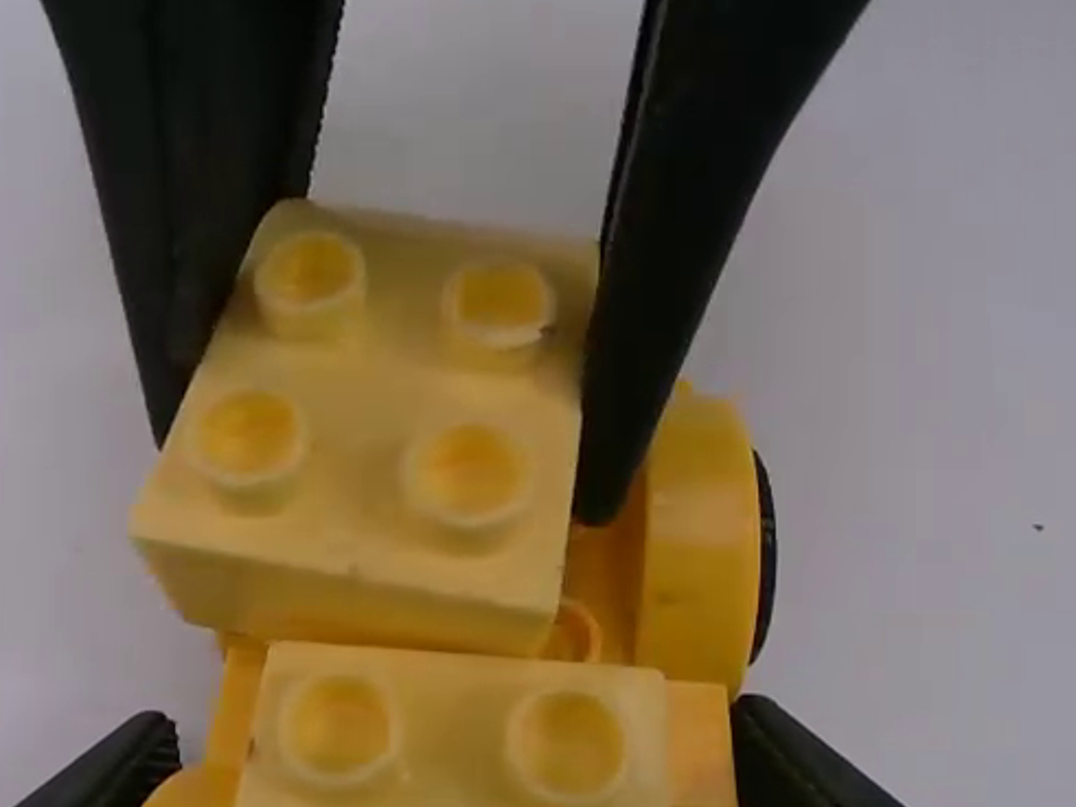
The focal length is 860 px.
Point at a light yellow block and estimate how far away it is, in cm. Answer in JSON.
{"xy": [316, 549], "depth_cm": 6.4}
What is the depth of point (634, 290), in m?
0.064
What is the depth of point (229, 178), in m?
0.073
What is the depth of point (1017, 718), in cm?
10.2
